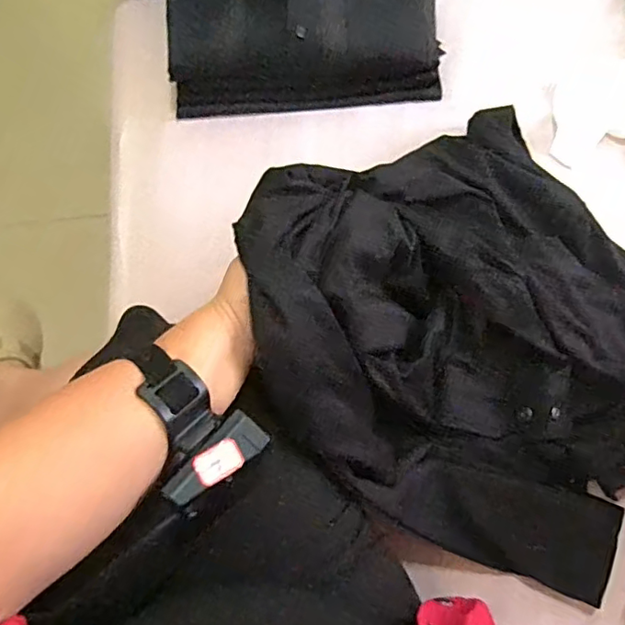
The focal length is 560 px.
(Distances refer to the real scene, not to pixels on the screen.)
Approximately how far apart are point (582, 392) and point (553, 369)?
0.104ft

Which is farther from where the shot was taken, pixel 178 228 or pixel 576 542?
pixel 178 228

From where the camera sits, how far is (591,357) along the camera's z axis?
512 mm

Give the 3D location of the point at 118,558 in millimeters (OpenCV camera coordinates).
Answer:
(-114, 145, 347)

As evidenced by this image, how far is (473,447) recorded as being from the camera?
0.513 metres

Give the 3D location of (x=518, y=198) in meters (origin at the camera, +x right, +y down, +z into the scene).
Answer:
(0.208, -0.115, 0.556)

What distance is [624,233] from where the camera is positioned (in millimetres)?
599

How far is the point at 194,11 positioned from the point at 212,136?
136mm

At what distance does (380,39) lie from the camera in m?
0.615

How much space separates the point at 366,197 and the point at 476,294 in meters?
0.139

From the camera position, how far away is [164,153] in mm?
646

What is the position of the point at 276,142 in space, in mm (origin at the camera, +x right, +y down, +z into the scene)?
(-43, -201, 656)

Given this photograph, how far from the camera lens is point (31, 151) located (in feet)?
5.500

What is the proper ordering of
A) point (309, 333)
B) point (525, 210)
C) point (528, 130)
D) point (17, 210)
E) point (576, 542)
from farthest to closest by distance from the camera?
point (17, 210)
point (528, 130)
point (525, 210)
point (576, 542)
point (309, 333)

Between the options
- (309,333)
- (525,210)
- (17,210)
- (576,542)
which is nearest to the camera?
(309,333)

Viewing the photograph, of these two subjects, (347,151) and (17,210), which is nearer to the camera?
(347,151)

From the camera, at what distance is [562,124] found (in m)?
0.615

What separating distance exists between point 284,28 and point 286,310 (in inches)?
14.70

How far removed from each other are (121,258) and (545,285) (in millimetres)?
444

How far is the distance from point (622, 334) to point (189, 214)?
471mm

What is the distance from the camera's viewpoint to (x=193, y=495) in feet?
1.144

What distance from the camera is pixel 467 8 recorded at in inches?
26.79

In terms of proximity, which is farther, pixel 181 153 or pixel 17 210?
pixel 17 210
